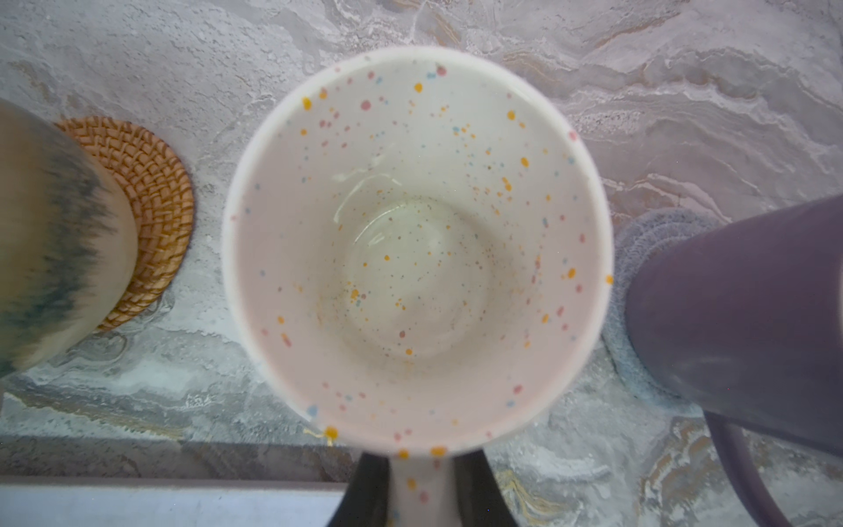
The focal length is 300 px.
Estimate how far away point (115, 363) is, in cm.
14.8
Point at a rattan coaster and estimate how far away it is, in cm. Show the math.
Position in the image: (150, 174)
Edges: (116, 120), (153, 300)
Size in the image = sqrt((153 - 116)**2 + (300 - 120)**2) = 184 px
True size ~ 9.4 cm
Depth = focal length * true size / size in the image = 300 * 9.4 / 184 = 15.3 cm
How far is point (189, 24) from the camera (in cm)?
17.7
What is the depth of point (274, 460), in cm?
14.7
